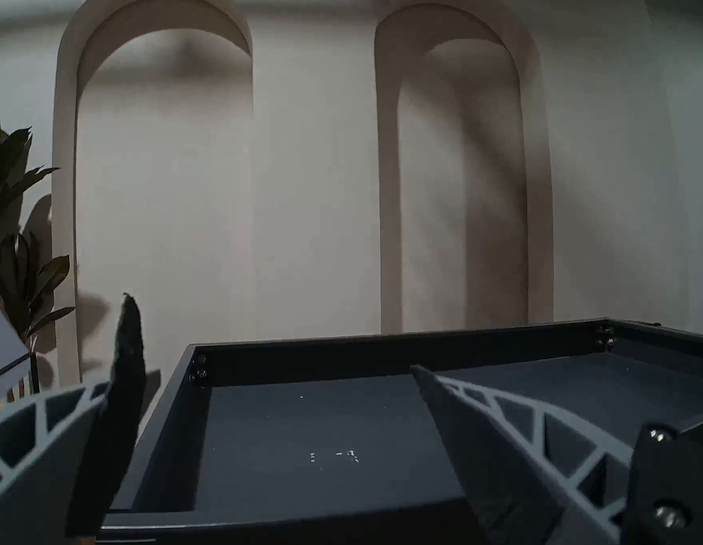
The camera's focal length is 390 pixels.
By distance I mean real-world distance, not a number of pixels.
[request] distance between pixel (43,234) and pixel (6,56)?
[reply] 79 cm
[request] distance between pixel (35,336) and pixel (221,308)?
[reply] 76 cm
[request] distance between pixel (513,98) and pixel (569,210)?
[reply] 62 cm
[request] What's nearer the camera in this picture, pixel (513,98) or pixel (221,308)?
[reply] pixel (221,308)
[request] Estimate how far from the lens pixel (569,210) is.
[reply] 176 cm
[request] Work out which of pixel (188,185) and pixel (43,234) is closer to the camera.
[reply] pixel (43,234)
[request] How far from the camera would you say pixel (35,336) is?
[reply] 130 cm
